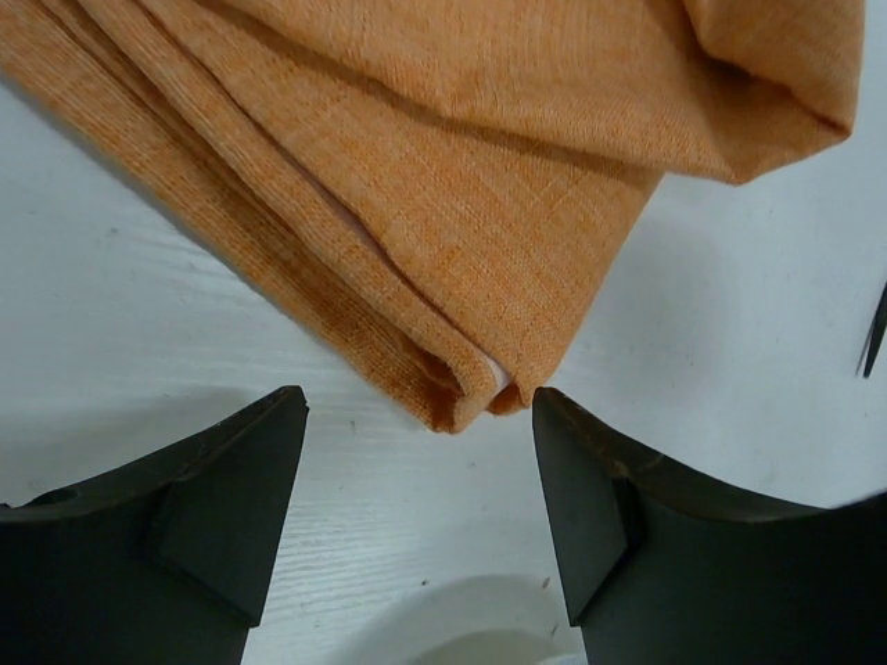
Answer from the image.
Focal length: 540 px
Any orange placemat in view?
yes
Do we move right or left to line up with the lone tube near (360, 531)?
not found
